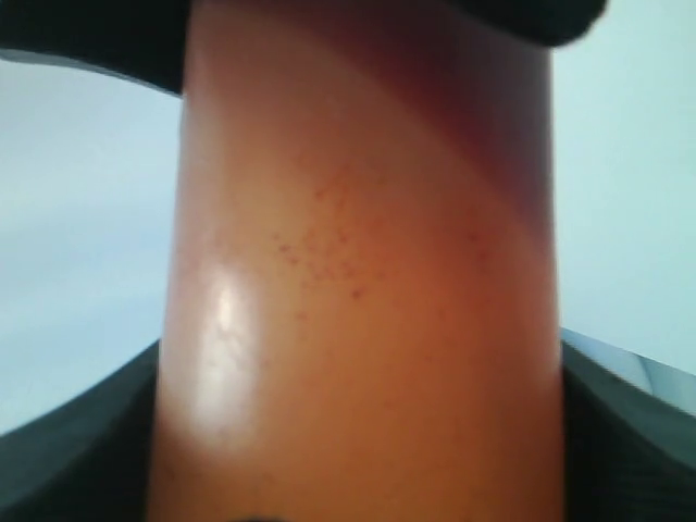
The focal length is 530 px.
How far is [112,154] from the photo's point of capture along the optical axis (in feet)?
1.74

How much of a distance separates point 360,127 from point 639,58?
302mm

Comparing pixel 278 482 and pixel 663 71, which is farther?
pixel 663 71

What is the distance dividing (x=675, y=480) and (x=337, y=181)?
55 millimetres

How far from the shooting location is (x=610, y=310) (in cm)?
62.2

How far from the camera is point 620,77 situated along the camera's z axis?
13.05 inches

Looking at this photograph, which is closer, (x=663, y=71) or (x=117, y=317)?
(x=663, y=71)

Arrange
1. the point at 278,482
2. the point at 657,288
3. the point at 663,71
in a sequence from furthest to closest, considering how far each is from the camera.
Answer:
the point at 657,288
the point at 663,71
the point at 278,482

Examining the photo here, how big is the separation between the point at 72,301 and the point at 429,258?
550mm

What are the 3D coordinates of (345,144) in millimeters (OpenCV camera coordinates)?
(0, -13, 74)

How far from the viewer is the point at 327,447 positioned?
0.228 ft

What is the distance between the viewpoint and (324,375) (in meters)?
0.07

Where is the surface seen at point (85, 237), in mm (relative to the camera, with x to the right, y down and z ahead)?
(-258, 1, 533)

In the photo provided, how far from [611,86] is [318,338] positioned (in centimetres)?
33.9

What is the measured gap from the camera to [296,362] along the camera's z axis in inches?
2.79

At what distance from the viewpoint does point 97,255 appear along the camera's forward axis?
54.1cm

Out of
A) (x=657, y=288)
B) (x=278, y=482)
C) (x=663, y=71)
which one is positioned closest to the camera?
(x=278, y=482)

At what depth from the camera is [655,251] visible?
0.47 metres

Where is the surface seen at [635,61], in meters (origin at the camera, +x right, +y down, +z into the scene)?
(0.168, -0.102, 0.314)

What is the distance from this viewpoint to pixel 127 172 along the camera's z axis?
539 millimetres

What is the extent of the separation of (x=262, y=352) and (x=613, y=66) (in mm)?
330

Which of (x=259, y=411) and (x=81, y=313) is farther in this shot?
(x=81, y=313)

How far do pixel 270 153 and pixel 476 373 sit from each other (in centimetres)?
4.2
